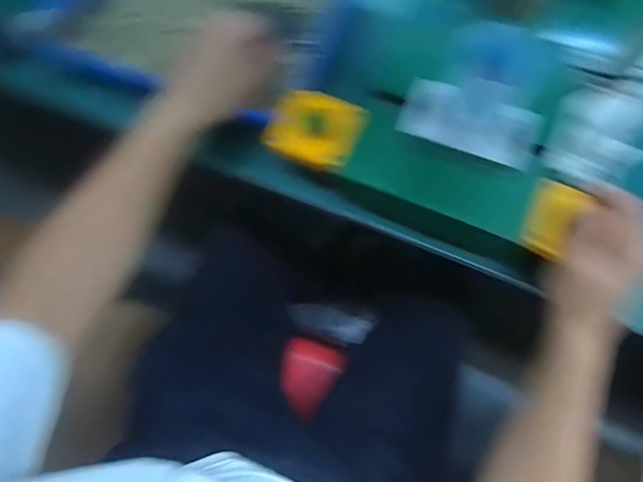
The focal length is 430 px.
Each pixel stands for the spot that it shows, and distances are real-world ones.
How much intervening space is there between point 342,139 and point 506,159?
0.507 feet

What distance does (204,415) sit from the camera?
542mm

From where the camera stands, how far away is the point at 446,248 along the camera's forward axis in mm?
449

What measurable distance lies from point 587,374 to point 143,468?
424 millimetres

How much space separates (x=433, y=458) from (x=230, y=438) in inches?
10.11

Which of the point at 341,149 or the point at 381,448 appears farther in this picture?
the point at 381,448

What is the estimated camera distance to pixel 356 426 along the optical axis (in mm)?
557

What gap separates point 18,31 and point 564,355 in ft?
2.20

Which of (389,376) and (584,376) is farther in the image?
(389,376)

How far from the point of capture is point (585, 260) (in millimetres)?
353

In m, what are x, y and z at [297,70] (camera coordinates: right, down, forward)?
(-0.027, -0.197, 0.498)

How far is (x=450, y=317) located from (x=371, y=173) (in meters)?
0.29

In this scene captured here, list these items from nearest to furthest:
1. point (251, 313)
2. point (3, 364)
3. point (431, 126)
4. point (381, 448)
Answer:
point (3, 364)
point (431, 126)
point (381, 448)
point (251, 313)

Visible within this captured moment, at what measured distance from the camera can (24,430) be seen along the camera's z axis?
0.33 metres

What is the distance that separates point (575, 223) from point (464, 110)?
0.14 m

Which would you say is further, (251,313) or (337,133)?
(251,313)

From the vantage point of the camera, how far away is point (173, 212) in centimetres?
62.6

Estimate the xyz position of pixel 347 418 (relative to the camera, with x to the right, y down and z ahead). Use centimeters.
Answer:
(3.6, 23.5, 56.4)

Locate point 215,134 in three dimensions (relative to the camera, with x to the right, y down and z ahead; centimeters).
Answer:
(-10.6, -10.7, 43.8)

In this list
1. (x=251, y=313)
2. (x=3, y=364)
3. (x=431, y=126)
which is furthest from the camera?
(x=251, y=313)

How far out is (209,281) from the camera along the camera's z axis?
703mm

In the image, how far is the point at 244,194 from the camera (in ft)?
2.22

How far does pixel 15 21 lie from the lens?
1.634 feet
